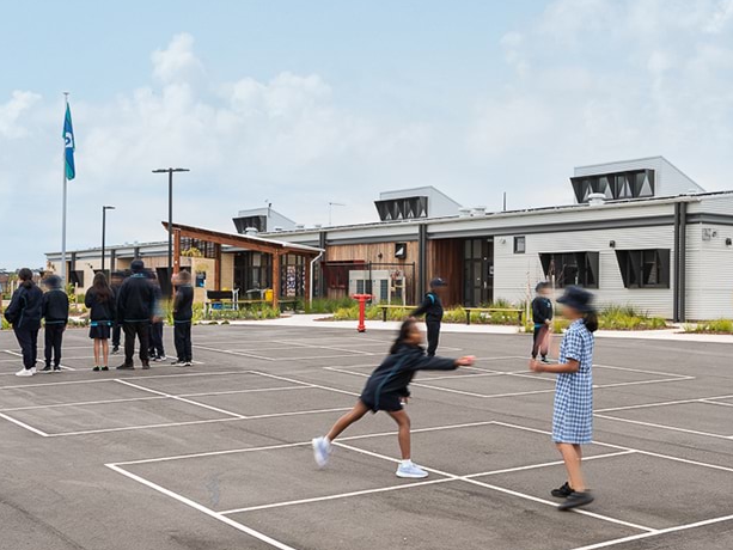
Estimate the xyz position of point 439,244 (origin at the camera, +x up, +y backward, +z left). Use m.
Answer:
(1.43, -47.61, -3.48)

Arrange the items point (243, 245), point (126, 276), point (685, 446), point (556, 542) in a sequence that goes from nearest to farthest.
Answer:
point (556, 542) < point (685, 446) < point (126, 276) < point (243, 245)

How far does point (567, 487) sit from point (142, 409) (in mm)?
7757

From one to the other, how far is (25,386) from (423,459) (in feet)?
30.0

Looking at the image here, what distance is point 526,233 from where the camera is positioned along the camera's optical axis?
42254mm

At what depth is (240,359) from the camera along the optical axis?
22.7m

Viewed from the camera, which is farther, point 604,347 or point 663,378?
point 604,347

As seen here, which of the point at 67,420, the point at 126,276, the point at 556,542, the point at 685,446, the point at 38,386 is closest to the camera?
the point at 556,542

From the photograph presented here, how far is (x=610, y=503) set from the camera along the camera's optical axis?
8.36 meters

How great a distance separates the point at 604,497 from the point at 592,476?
0.90m

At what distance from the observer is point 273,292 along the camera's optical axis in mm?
47111

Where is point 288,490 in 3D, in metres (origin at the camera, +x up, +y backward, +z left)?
(-1.91, -8.99, 0.68)

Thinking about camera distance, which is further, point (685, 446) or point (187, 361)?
point (187, 361)

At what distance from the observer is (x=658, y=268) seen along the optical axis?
3667cm

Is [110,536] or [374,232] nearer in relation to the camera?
[110,536]

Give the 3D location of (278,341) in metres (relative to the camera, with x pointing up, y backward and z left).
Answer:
(-1.88, -28.82, 2.46)

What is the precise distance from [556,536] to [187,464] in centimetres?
435

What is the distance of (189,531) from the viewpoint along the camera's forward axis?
762 cm

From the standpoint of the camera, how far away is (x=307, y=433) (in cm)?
1229

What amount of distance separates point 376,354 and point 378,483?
14.6 m

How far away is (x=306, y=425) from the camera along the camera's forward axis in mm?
12956

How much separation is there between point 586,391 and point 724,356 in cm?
1655

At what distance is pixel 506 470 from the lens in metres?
9.87
